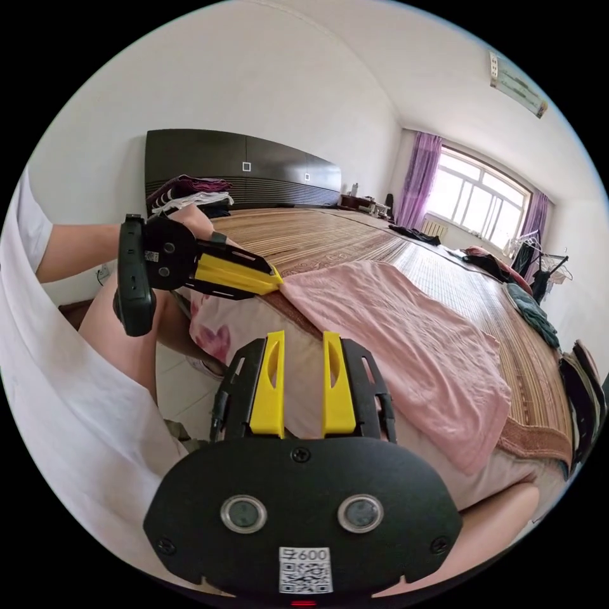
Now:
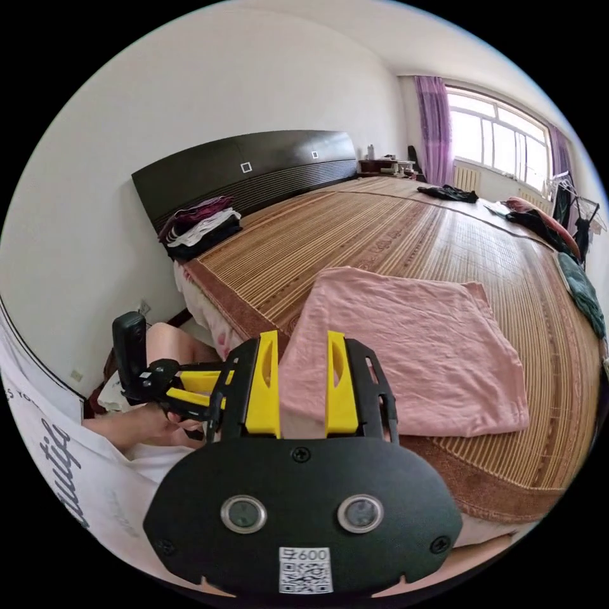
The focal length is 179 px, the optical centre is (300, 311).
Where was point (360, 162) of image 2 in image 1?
[342, 196]
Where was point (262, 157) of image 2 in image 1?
[262, 162]
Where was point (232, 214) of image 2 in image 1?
[226, 198]
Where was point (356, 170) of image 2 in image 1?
[337, 202]
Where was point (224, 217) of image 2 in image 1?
[219, 197]
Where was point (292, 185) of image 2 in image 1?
[279, 197]
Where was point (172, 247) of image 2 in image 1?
[158, 212]
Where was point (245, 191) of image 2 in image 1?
[238, 188]
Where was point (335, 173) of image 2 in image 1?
[319, 199]
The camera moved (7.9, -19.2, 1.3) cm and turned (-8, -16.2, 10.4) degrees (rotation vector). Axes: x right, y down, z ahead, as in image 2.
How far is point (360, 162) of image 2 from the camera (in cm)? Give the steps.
Same point in image 1: (342, 196)
Lens distortion: too large to triangulate
Estimated depth ≈ 222.5 cm
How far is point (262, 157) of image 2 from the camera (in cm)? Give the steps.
Same point in image 1: (262, 162)
Lens distortion: too large to triangulate
Estimated depth ≈ 130.6 cm
